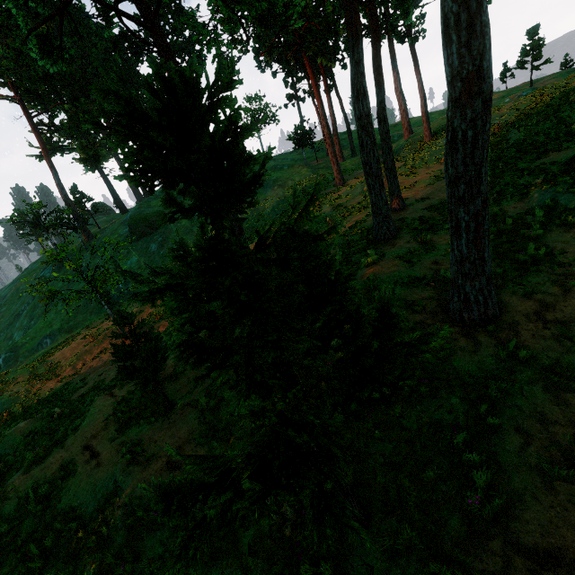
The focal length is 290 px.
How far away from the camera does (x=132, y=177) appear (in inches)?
113

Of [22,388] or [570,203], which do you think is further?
[22,388]

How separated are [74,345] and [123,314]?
73.6 feet

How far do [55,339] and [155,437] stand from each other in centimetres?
3323

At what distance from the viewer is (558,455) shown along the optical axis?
14.3 feet

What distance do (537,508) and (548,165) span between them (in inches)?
617

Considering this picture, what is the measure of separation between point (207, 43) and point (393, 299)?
348 inches

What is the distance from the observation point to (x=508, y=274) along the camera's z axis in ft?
26.9

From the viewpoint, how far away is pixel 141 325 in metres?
8.67

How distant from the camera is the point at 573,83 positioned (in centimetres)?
2205

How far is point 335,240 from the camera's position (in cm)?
371

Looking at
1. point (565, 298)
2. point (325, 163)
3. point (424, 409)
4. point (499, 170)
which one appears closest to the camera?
point (424, 409)

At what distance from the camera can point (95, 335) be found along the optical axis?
25.4 m

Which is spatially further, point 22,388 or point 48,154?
point 48,154

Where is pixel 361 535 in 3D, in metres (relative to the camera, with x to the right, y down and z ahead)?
(0.46, 1.55, 1.80)

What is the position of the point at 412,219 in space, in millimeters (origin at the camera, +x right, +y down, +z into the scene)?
(6226, -3369, 14281)

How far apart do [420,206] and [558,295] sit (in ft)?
34.9

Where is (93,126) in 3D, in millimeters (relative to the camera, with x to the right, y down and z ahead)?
(-1584, -1319, 2352)

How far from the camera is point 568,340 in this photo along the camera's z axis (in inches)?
229

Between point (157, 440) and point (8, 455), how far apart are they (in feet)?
30.9

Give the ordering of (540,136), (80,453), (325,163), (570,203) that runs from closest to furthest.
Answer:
1. (80,453)
2. (570,203)
3. (540,136)
4. (325,163)

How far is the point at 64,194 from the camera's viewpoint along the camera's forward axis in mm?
50156

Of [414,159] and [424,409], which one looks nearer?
[424,409]
